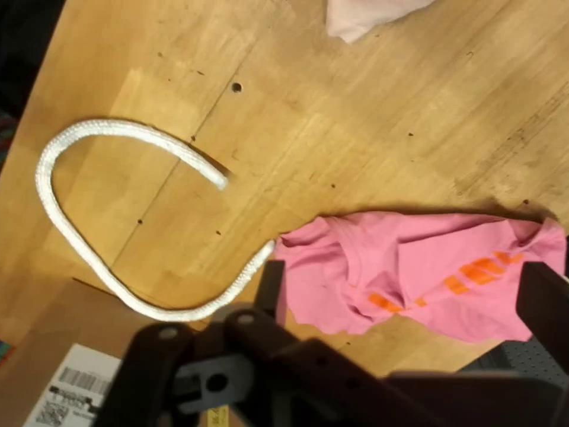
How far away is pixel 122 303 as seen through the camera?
0.568 metres

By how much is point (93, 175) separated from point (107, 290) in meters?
0.167

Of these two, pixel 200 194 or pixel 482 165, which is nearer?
pixel 482 165

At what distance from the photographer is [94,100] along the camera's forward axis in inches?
16.74

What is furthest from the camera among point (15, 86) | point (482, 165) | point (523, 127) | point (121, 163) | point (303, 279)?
point (15, 86)

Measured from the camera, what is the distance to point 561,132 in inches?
15.10

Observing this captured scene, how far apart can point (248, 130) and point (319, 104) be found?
0.074m

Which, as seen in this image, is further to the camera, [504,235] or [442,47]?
[504,235]

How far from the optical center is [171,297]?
1.836 feet

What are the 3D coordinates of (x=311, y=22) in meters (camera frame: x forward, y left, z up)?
(0.361, -0.023, 0.158)

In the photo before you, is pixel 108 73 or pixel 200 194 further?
pixel 200 194

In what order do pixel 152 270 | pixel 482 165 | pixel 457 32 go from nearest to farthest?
pixel 457 32, pixel 482 165, pixel 152 270

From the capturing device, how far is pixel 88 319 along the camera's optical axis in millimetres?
529

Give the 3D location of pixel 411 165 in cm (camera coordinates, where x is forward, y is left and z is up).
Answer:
(42.1, -12.6, 4.7)

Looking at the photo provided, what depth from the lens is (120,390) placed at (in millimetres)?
91

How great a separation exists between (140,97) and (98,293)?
0.889ft

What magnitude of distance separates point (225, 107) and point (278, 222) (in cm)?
13.5

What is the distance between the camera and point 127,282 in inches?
21.83

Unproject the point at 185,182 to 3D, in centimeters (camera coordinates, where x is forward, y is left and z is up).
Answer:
(46.4, 10.2, 3.2)

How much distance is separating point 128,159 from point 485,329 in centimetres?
43.7

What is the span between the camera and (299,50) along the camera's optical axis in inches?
14.73

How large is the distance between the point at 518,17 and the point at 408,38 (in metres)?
0.088

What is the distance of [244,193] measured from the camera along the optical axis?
0.461 meters
